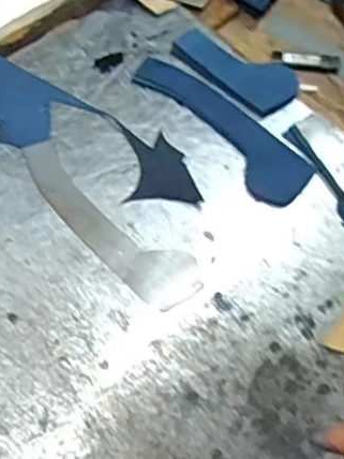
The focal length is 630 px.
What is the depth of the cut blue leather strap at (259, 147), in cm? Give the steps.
Opposite edges: (140, 66), (299, 194)
True span ≈ 21.9 cm
Apparent span = √((299 - 140)² + (194 - 66)²) = 204 px
Distance = focal length · true span / apparent span = 630 · 21.9 / 204 = 67.6 cm
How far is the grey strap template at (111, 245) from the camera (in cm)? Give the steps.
Opposite edges: (21, 150), (197, 291)
True span ≈ 22.4 cm
Apparent span = √((197 - 21)² + (291 - 150)²) = 226 px
Distance = focal length · true span / apparent span = 630 · 22.4 / 226 = 62.4 cm
